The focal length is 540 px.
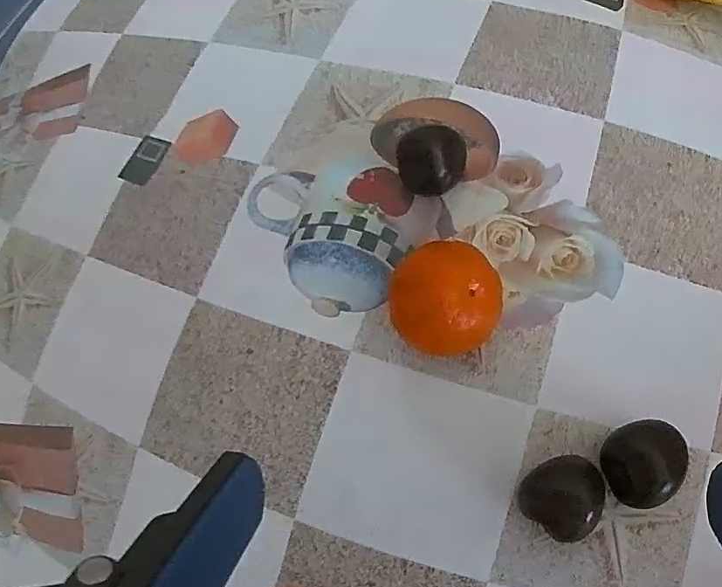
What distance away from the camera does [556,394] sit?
171 mm

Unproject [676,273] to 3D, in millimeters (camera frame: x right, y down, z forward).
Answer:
(117, -8, 177)

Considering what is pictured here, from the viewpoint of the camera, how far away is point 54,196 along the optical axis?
241mm

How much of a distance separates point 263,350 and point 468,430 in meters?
0.078

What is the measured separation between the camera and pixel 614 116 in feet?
0.664

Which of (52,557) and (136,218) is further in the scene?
(136,218)

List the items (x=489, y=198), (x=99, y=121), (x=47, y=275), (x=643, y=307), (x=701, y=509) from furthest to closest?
(x=99, y=121)
(x=47, y=275)
(x=489, y=198)
(x=643, y=307)
(x=701, y=509)

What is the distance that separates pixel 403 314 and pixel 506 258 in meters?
0.051

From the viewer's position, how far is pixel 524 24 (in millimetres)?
229

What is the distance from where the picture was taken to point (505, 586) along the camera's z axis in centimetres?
15.1

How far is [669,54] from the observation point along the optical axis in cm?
21.1

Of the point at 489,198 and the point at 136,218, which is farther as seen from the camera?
the point at 136,218

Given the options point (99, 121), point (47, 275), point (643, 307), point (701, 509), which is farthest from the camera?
point (99, 121)

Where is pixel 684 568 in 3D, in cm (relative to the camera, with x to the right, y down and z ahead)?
(10.5, 9.5, 14.1)

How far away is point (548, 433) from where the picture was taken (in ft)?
0.546

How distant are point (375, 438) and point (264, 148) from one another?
13.0cm

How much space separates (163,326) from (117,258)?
0.043 metres

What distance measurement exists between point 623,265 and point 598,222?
0.020 m

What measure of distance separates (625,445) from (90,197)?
9.78 inches

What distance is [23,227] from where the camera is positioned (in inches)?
9.37

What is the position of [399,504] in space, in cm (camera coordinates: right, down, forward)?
(1.1, 6.9, 16.7)

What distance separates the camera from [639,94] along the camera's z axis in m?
0.204

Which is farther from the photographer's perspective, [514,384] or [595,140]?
[595,140]
